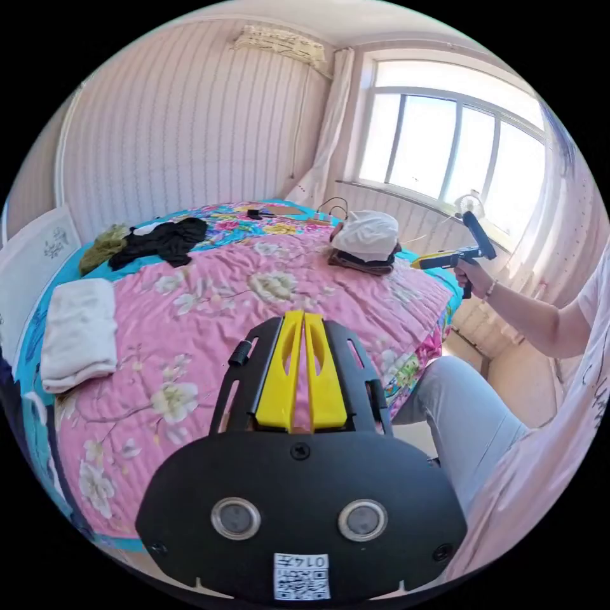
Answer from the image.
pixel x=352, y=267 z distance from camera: 0.810 m
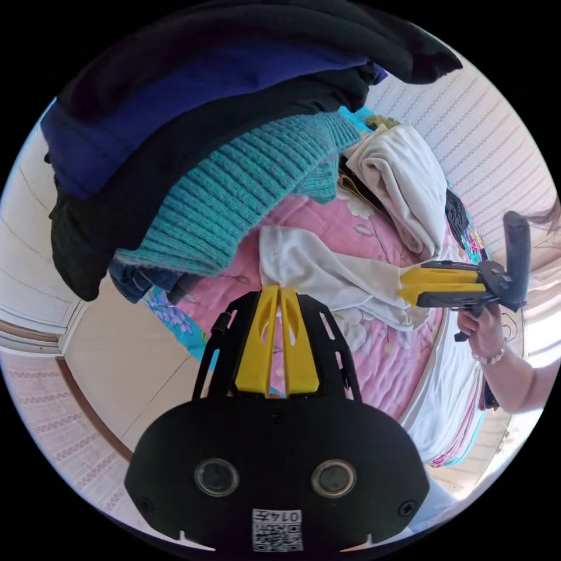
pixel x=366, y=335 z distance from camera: 0.221 m
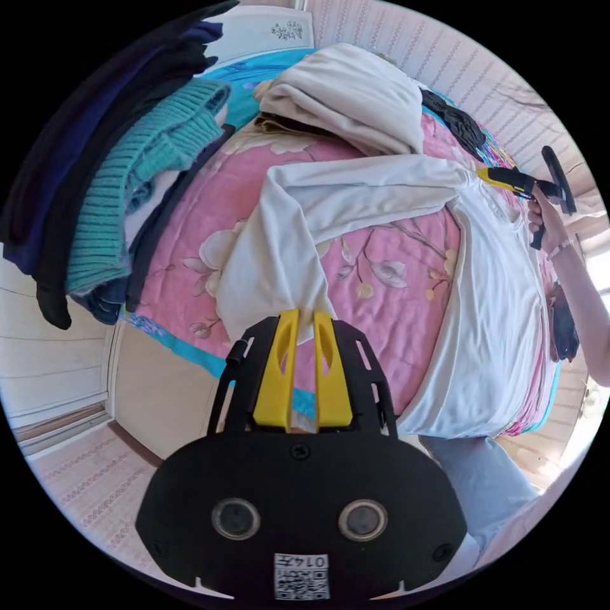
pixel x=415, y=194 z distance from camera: 0.222 m
